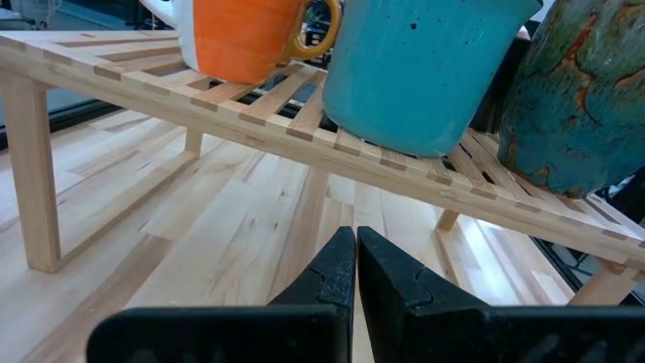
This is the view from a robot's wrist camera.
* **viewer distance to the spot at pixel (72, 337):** 8.6 inches.
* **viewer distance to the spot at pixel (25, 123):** 7.6 inches.
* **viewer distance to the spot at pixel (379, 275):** 3.0 inches.
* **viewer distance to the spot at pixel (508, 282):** 17.6 inches.
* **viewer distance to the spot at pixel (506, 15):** 6.5 inches.
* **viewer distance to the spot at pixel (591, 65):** 7.0 inches.
